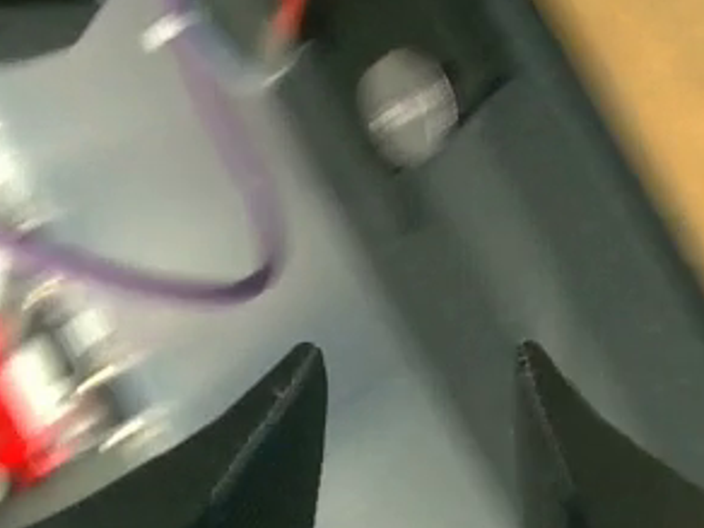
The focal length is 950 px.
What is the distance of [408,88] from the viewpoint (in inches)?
9.87

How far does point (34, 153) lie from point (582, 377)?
44.0 centimetres

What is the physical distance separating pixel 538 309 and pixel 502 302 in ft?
0.050

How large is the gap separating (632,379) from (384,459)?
164 mm

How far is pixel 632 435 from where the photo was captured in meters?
0.236

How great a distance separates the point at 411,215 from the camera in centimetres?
28.3

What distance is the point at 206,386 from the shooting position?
0.514 m

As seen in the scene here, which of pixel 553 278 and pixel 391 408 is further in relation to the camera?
pixel 391 408

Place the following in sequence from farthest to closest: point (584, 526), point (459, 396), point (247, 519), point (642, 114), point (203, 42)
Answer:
point (203, 42)
point (459, 396)
point (642, 114)
point (247, 519)
point (584, 526)

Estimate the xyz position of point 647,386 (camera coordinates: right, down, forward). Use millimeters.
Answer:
(72, 30, 225)

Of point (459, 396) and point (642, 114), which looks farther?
point (459, 396)

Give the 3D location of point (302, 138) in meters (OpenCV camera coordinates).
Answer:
(-0.016, -0.042, 0.317)

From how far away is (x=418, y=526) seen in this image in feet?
1.230

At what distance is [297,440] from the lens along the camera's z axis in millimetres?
124

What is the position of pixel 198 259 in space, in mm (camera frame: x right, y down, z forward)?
(-69, -2, 443)

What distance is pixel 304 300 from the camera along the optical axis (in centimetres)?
37.0

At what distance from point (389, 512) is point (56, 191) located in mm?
311

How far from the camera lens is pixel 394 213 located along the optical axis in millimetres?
290

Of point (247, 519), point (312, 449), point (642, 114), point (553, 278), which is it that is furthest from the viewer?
point (553, 278)

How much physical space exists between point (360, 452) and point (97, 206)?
23.1cm

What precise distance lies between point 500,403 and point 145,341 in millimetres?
327

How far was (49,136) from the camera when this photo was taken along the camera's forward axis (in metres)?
0.554
